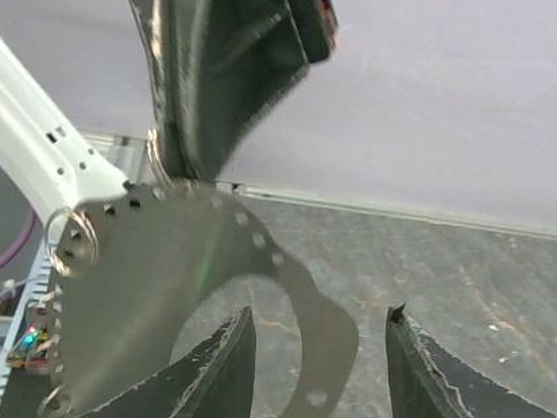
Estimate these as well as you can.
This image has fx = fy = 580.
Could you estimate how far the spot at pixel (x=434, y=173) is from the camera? 33.6 inches
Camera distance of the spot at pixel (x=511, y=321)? 26.7 inches
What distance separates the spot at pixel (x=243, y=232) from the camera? 7.2 inches
